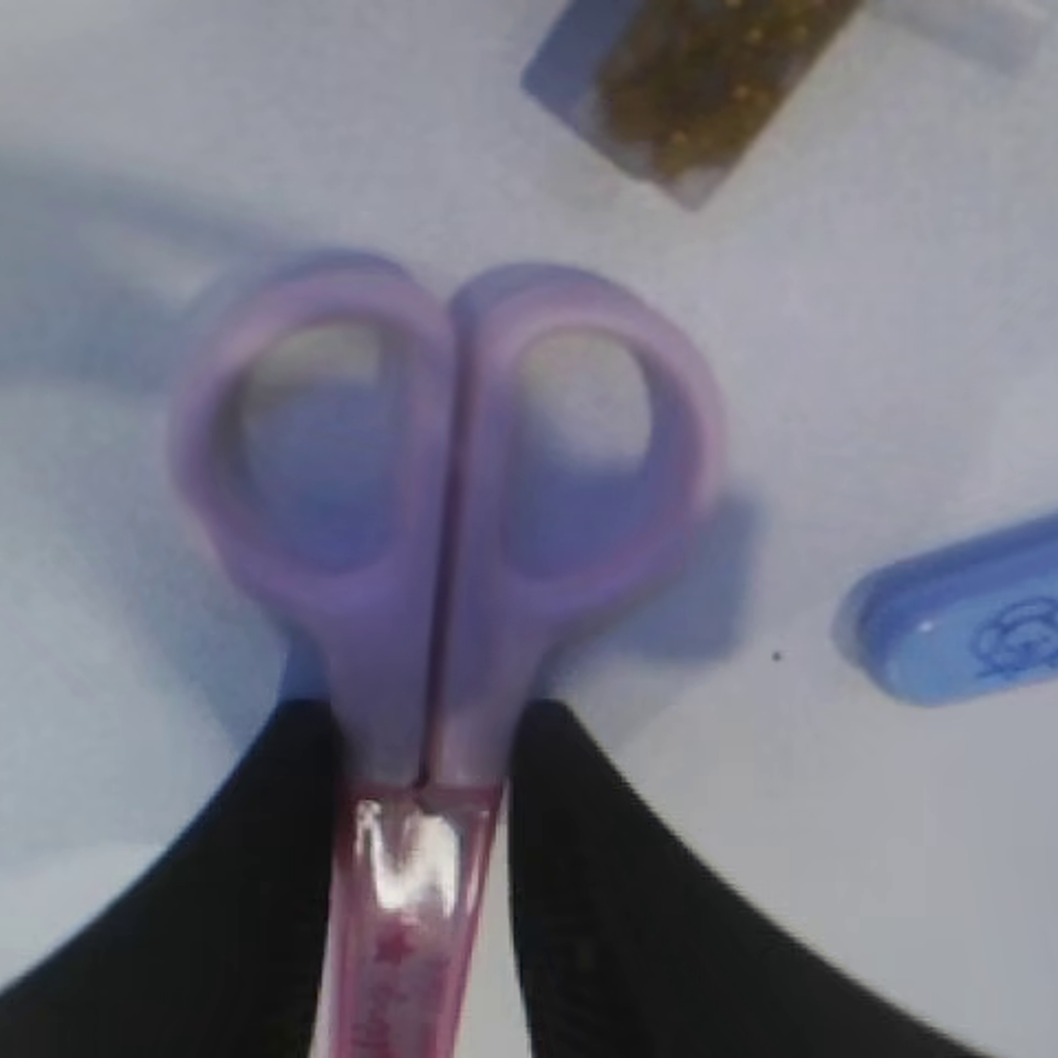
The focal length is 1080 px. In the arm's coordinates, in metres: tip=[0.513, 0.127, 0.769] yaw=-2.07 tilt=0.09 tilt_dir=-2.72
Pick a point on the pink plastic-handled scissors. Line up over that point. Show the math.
Pink plastic-handled scissors: at (433, 633)
Going straight down, the gripper lands at: (424, 795)
Error right in the picture: about 0.000 m
Error up in the picture: about 0.021 m
Picture right, in the arm's axes = (cos(yaw), sin(yaw)) = (cos(-2.07), sin(-2.07)) = (-0.479, -0.878)
Picture up, in the arm's axes = (-sin(yaw), cos(yaw)) = (0.878, -0.479)
Move = error right * picture right + error up * picture up = 0.000 * (-0.479, -0.878) + 0.021 * (0.878, -0.479) = (0.018, -0.010) m
New position = tip + move = (0.513, 0.127) + (0.018, -0.010) = (0.531, 0.117) m
Distance to move = sqrt(0.018^2 + (-0.010)^2) = 0.021 m
Lined up before the move (within 0.02 m)? 0.021 >= 0.02, so no
